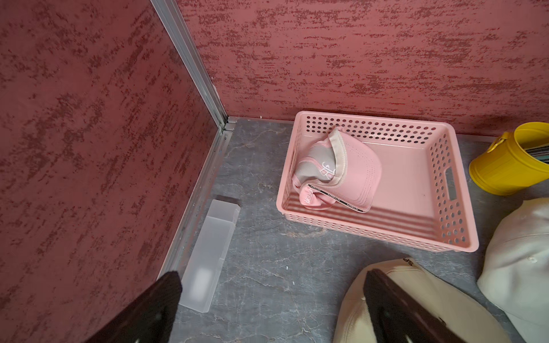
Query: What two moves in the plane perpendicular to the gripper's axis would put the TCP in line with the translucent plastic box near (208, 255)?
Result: left 0.136 meters and down 0.250 meters
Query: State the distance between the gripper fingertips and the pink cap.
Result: 0.403 meters
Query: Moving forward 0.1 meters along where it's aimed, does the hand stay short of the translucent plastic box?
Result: yep
